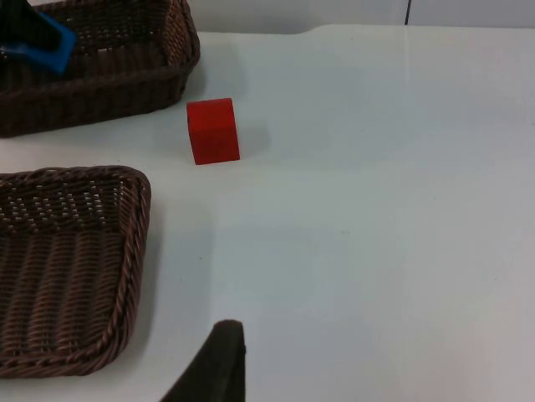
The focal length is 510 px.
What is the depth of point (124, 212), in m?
0.467
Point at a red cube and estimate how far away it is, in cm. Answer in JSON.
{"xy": [211, 117], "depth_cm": 53.3}
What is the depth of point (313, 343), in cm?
41.5
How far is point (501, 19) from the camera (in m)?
0.696
